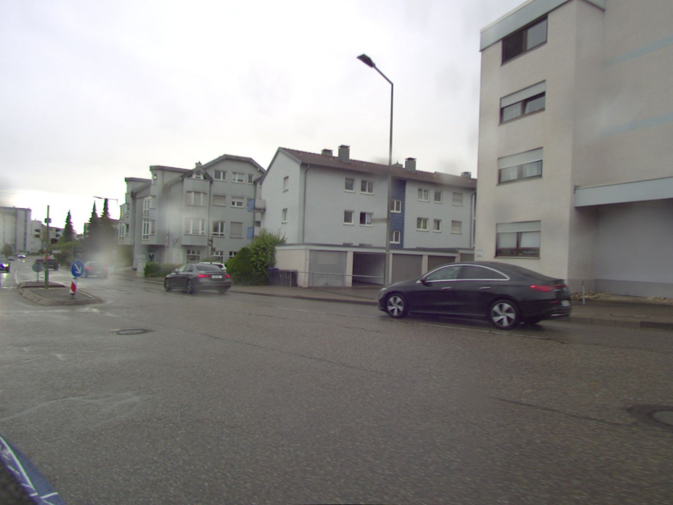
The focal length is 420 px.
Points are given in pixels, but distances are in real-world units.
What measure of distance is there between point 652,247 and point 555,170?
14.4ft

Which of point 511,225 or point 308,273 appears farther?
point 308,273

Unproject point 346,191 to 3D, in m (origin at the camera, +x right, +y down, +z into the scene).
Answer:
(0.83, -4.84, 34.29)

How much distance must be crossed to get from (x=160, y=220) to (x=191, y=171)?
839cm

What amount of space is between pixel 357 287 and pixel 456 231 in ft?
59.5

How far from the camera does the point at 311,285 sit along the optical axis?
2332 cm

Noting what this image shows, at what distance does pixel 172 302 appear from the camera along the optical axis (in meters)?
15.8

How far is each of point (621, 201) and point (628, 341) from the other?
914 centimetres

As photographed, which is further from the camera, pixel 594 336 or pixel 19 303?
pixel 19 303

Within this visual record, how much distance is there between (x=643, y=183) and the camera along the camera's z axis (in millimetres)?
14014

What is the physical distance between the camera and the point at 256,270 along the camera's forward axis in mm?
28069

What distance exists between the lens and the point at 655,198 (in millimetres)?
13634

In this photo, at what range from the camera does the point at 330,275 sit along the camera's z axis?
19.3m

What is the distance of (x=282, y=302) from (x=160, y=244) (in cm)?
3826

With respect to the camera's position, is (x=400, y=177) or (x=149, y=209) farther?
(x=149, y=209)

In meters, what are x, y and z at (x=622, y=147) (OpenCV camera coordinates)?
(11.17, -4.01, 16.12)

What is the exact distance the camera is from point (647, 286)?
1509 centimetres

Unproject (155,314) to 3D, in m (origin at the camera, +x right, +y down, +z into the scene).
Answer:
(-5.14, 1.73, 12.06)

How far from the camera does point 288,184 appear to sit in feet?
113

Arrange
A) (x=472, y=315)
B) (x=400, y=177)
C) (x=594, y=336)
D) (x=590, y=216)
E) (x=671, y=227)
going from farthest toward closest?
(x=400, y=177)
(x=590, y=216)
(x=671, y=227)
(x=472, y=315)
(x=594, y=336)

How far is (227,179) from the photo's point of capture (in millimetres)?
47382

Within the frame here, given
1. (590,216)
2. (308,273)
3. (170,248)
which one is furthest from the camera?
(170,248)

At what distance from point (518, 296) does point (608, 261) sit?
10571 millimetres
